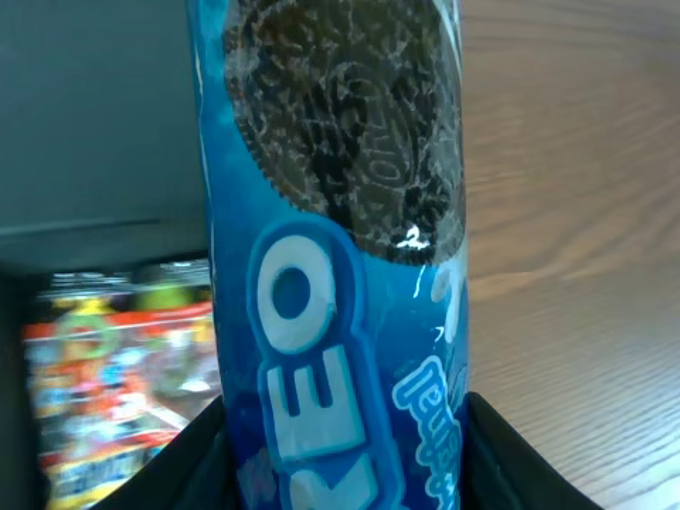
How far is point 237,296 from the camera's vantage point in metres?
0.069

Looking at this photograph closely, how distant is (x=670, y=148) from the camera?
0.404 meters

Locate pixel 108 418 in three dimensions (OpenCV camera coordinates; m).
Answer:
(-0.114, 0.081, 0.226)

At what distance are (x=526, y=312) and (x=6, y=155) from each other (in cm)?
31.6

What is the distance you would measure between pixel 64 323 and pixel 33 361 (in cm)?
2.2

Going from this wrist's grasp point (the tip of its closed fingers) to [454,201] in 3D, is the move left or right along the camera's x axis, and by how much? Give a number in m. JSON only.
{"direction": "right", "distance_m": 0.017}

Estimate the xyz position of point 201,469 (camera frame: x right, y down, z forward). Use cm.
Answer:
(-2.0, 3.1, 6.7)

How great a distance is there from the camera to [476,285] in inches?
12.59

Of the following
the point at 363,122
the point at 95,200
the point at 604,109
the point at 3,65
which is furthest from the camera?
the point at 604,109

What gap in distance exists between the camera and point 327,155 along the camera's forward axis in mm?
65

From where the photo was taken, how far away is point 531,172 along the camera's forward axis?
1.154ft

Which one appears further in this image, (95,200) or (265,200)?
(95,200)

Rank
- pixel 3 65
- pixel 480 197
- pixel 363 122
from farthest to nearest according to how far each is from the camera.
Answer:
1. pixel 480 197
2. pixel 3 65
3. pixel 363 122

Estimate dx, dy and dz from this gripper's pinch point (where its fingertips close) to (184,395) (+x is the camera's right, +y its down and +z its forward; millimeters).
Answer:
(-80, 39, 141)

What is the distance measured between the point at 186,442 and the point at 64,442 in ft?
0.639

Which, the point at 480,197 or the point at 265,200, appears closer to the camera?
the point at 265,200

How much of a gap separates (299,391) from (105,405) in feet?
0.660

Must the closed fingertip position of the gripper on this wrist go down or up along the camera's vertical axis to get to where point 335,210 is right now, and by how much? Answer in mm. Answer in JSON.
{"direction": "up", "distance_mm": 40}

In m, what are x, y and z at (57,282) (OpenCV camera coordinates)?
(-0.144, 0.014, 0.234)

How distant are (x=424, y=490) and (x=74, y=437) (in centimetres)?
21.6

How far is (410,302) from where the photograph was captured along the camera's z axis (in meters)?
0.066

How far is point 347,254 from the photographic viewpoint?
0.065 meters

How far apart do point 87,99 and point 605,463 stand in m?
0.399

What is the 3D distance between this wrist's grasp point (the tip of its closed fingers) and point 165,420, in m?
0.171

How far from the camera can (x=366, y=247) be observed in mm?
65

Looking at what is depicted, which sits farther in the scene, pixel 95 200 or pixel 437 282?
pixel 95 200

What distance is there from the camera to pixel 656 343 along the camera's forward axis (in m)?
0.359
